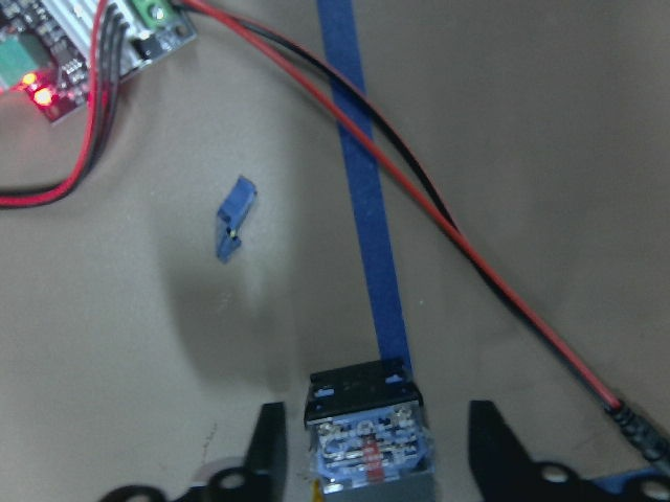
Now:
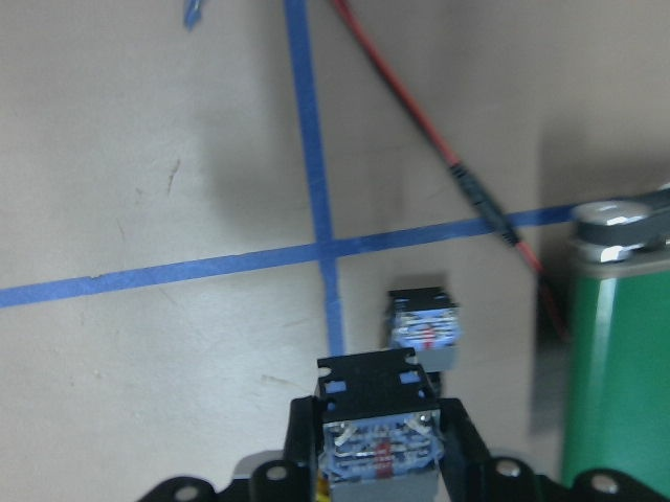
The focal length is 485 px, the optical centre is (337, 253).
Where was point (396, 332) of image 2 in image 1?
out of view
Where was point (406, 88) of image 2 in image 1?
[536, 310]
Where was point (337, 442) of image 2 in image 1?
moved
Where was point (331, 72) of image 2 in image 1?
[427, 300]
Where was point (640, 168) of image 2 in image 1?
out of view
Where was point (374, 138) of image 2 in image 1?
[491, 378]
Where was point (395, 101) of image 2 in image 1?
[520, 329]
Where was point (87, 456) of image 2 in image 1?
out of view
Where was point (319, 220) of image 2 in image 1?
hidden
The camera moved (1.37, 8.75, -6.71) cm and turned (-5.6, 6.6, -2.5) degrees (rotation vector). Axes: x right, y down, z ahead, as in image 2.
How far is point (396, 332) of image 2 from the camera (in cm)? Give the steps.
Match in image 1: out of view, so can't triangulate
Depth by eye ≈ 25.6 cm
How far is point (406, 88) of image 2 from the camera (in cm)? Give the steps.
Match in image 1: (536, 310)
Lens distortion: small
Without the rotation = (536, 310) rotated by (5.6, -6.6, 2.5) degrees = (471, 268)
Shift in y = 268 - 88 = 180 px
Pixels from centre = 268 - 253 = 15 px
Depth = (focal length * move down - pixels from centre * move ahead) / shift = (485 * 8.75 - 15 * (-6.71)) / 180 = (4243.75 - (-100.65)) / 180 = 4344.4 / 180 = 24.1 cm
